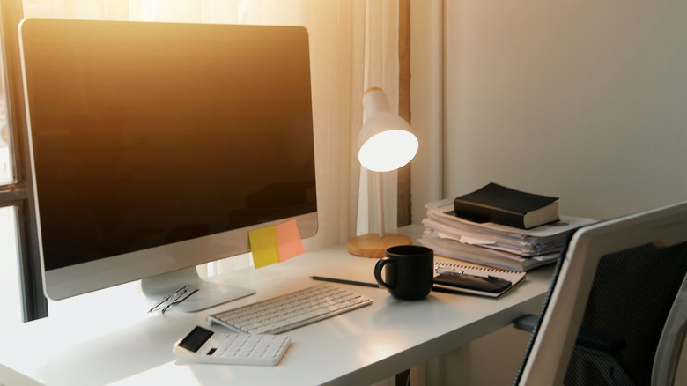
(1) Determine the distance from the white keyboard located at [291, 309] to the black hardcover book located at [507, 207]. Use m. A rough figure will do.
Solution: 0.5
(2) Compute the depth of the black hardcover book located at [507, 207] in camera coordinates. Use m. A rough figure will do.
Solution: 1.9
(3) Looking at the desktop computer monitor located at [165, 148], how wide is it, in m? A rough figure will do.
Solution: 0.5
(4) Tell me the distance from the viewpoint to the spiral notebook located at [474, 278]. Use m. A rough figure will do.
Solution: 1.8
